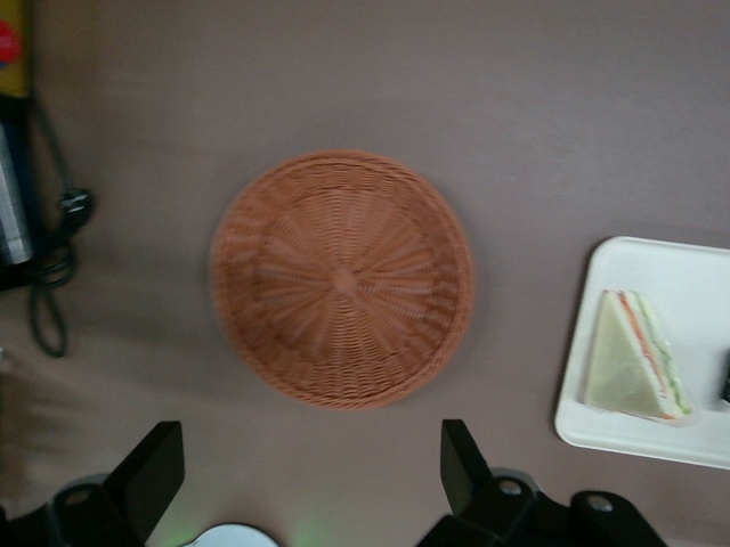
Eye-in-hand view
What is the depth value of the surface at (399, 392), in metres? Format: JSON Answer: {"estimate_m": 0.509}
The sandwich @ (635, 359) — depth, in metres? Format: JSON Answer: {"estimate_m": 0.508}
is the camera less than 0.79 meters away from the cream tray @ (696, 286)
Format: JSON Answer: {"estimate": true}
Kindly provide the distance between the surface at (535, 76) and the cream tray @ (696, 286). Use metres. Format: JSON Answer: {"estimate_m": 0.306}
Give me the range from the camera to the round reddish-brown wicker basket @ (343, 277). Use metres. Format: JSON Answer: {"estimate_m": 0.531}
